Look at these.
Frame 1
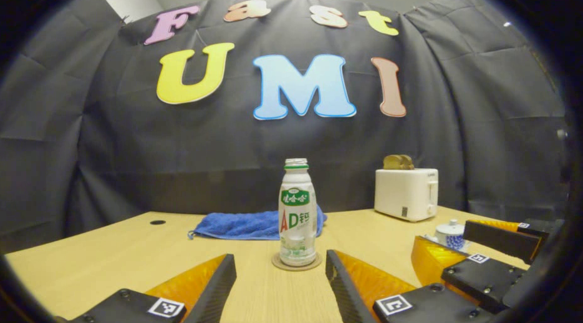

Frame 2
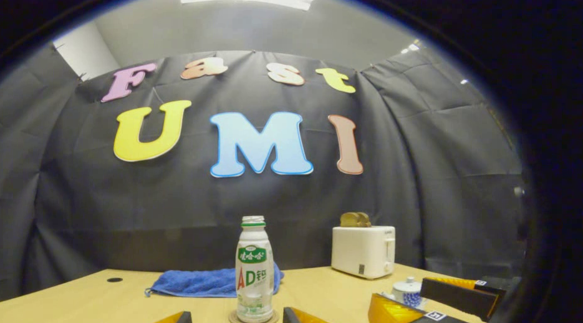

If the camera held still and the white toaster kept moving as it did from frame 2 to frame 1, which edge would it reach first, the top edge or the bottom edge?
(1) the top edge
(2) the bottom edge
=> (1)
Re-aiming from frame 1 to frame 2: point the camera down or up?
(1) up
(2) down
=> (1)
